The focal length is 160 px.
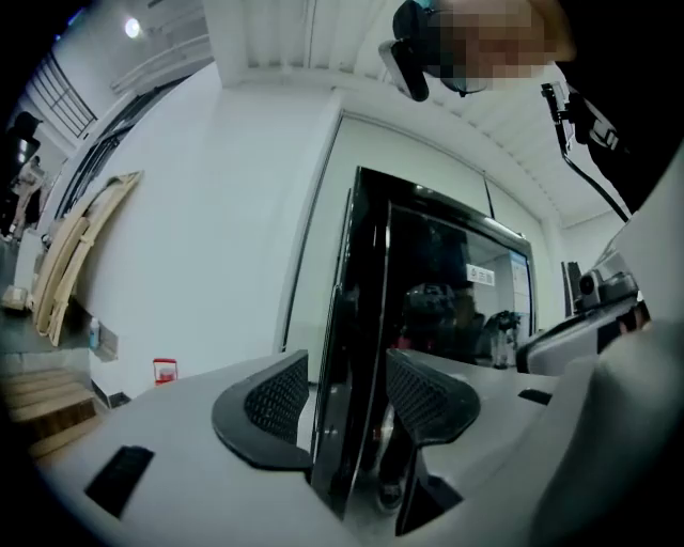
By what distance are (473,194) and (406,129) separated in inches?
37.73

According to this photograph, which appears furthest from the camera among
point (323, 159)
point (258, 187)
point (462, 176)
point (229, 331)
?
point (462, 176)

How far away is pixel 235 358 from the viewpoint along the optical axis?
56.3cm

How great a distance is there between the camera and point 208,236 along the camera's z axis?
0.630 meters

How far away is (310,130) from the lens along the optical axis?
85.8cm

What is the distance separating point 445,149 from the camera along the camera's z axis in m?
1.324

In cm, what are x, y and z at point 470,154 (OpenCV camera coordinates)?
(141.9, -132.8, 128.8)

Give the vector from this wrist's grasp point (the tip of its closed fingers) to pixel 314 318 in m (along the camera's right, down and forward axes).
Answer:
(-0.159, 0.186, 0.688)

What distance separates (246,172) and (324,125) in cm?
63.3

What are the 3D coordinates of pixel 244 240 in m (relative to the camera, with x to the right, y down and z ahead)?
(-0.458, -0.143, 0.662)

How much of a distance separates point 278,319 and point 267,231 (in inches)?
15.88

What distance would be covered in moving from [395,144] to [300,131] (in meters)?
0.873

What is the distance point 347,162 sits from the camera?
3.455ft

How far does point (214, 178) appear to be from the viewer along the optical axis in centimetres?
68.0

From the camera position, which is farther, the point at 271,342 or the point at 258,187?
the point at 258,187

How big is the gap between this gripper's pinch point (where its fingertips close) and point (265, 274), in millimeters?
650

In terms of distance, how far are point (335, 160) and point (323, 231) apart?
1.942 ft

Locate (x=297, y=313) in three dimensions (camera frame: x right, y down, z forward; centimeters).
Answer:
(-23.6, 21.0, 78.4)

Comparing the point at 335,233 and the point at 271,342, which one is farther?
the point at 335,233

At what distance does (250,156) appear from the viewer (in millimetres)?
746

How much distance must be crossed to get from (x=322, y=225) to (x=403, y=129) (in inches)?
55.28

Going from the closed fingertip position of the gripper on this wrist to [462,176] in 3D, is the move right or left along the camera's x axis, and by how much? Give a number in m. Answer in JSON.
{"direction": "right", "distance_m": 1.234}

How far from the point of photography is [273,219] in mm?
705

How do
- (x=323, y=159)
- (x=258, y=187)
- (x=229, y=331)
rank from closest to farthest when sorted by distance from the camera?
(x=229, y=331) → (x=258, y=187) → (x=323, y=159)

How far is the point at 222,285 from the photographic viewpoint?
61.0cm

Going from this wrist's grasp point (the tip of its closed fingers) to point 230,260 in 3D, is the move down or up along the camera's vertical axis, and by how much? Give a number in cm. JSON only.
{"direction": "up", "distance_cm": 10.8}
